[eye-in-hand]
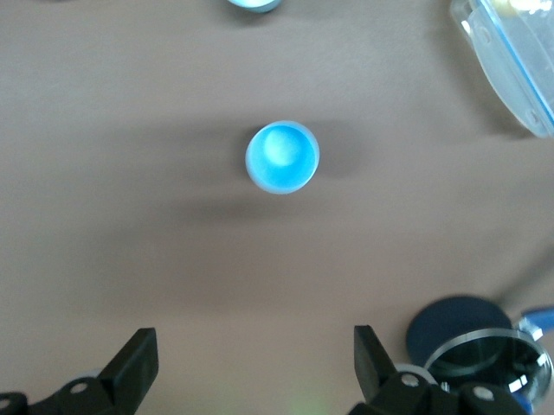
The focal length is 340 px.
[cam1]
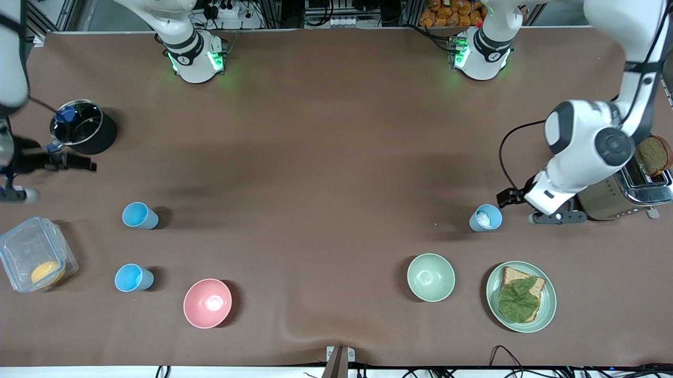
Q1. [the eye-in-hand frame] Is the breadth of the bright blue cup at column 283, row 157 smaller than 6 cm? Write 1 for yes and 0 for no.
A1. 0

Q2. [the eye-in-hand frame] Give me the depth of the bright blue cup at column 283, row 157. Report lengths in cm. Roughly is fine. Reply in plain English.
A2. Close to 41 cm.

